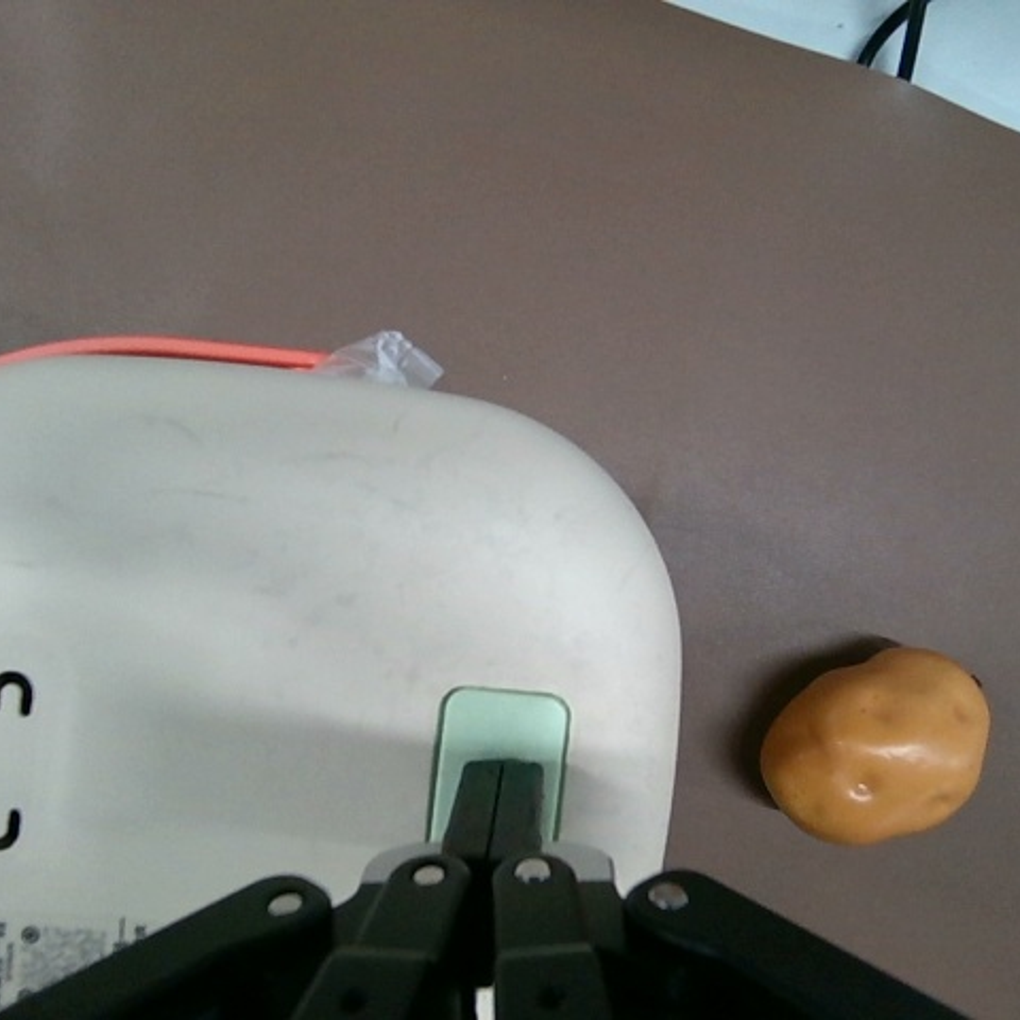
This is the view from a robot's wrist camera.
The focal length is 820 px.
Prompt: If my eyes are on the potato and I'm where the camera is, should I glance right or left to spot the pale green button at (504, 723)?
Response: left

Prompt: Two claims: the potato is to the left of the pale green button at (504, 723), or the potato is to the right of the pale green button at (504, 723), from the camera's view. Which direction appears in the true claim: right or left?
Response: right

